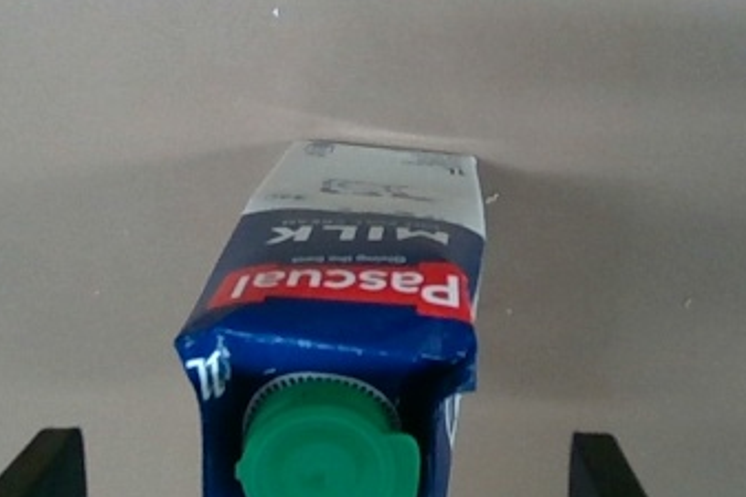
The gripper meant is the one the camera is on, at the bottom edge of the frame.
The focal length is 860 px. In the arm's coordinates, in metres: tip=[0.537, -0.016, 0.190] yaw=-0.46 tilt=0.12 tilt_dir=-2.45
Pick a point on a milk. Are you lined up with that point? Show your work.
Milk: at (327, 440)
Going straight down, the gripper lands at: (327, 480)
Error right in the image ≈ 0.000 m
Error up in the image ≈ 0.008 m
Image right, in the arm's axes = (cos(yaw), sin(yaw)) = (cos(-0.46), sin(-0.46)) = (0.896, -0.444)
Image up, in the arm's axes = (-sin(yaw), cos(yaw)) = (0.444, 0.896)
Move = error right × image right + error up × image up = 0.000 × (0.896, -0.444) + 0.008 × (0.444, 0.896) = (0.004, 0.007) m
New position = tip + move = (0.537, -0.016) + (0.004, 0.007) = (0.541, -0.009) m
Length of the move = √(0.004² + 0.007²) = 0.008 m
Lined up (within 0.02 m)? 0.008 < 0.02, so yes
